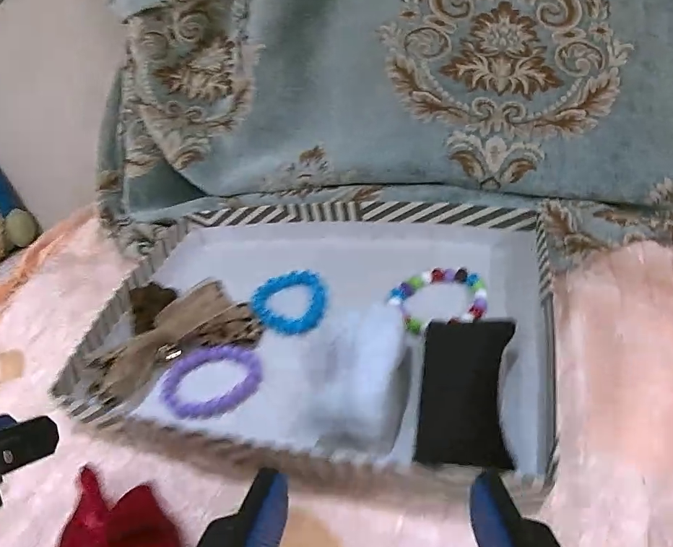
1. What's the distance to the point at 133,212 from the camera position, in meters? Answer in a sentence.
That's 0.49 m.
2. Estimate the camera's range to the point at 628,343. Measure in meters. Answer in a sentence.
I'd estimate 0.24 m.
3. At what distance from the camera does the point at 190,430 appear, in meters? Answer in a sentence.
It's 0.21 m away.
4. How far does the point at 653,352 sit from the point at 464,482, in meters? Tell me briefly.
Best guess: 0.17 m.
5. how far the point at 600,527 from the point at 133,212
Measure in meters. Tell me briefly.
About 0.53 m apart.
6. is the point at 653,352 behind the point at 464,482 depth-wise
Answer yes or no.
yes
